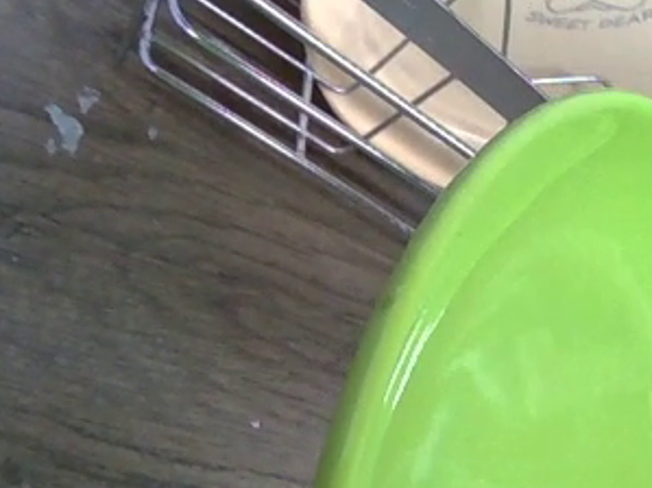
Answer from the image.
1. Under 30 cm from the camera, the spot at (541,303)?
Yes
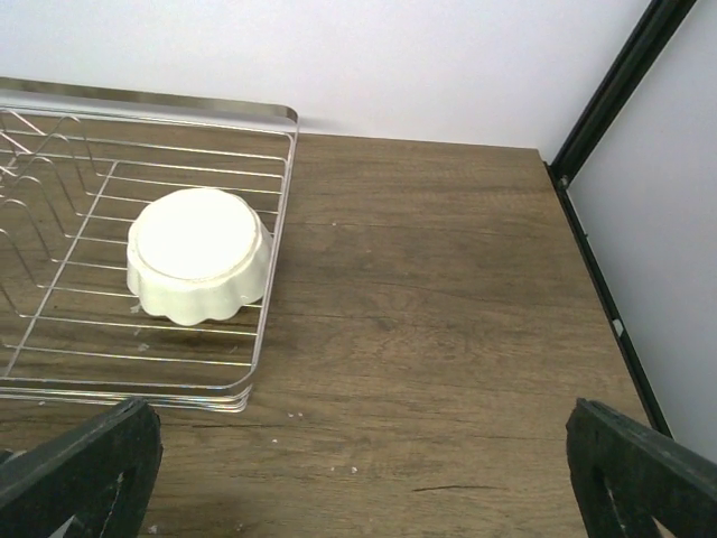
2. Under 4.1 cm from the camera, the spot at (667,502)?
No
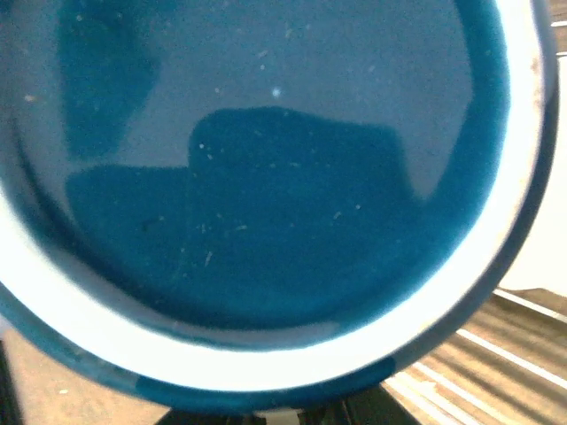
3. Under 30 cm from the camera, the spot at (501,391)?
Yes
